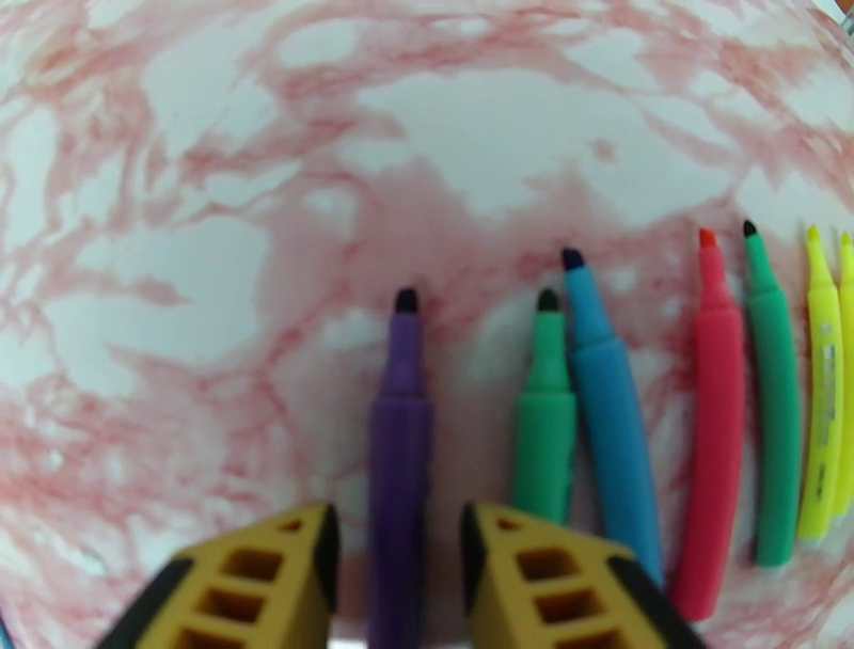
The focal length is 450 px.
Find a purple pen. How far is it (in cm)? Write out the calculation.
Position in the image: (401, 417)
Edges: (369, 467), (428, 470)
Size in the image = √((428 - 369)² + (470 - 467)²) = 59 px
Actual size ≈ 1.4 cm
Distance = focal length · actual size / size in the image = 450 · 1.4 / 59 = 10.7 cm
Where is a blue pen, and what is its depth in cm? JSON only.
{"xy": [612, 415], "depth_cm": 9.5}
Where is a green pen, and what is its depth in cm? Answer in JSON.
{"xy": [547, 420], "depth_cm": 9.6}
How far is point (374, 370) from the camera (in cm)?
11.1
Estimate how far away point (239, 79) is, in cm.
13.2
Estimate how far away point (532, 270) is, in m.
0.116
